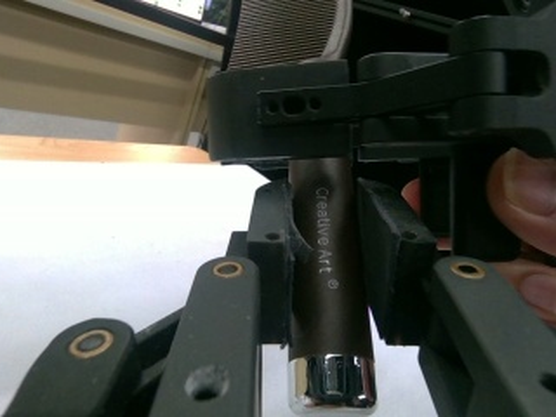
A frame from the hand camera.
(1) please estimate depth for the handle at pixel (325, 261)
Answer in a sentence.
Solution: The handle at pixel (325, 261) sits about 9.0 cm away.
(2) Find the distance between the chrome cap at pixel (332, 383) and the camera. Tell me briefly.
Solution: Around 7.7 cm.
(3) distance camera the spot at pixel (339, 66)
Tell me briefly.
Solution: 8.0 cm or so.
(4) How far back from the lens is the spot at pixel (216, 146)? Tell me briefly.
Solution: Close to 8.5 cm.
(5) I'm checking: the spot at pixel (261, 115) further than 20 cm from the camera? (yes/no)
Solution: No
